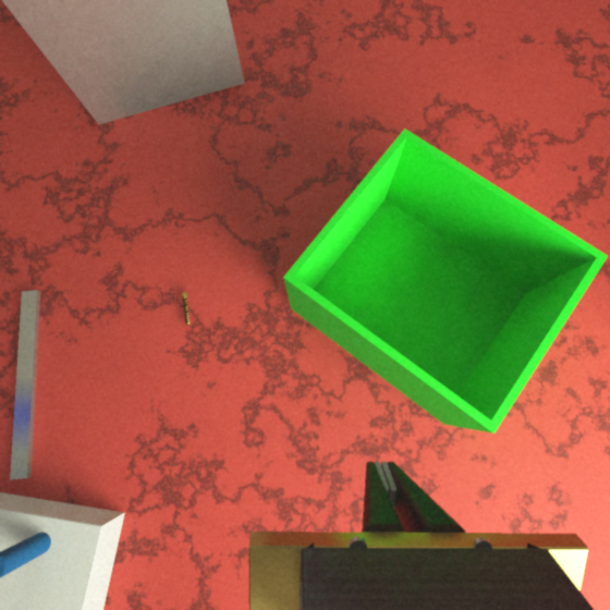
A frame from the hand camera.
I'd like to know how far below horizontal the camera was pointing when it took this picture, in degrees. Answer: 76 degrees
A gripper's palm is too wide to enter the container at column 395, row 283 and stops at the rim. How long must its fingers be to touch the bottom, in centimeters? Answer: 7.2 cm
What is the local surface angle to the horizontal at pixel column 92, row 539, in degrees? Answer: 1 degree
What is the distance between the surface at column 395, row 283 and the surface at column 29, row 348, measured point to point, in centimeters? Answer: 25.9 cm
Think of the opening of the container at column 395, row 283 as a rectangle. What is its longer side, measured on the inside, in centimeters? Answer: 12.0 cm
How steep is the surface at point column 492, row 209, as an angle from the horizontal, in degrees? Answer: 90 degrees
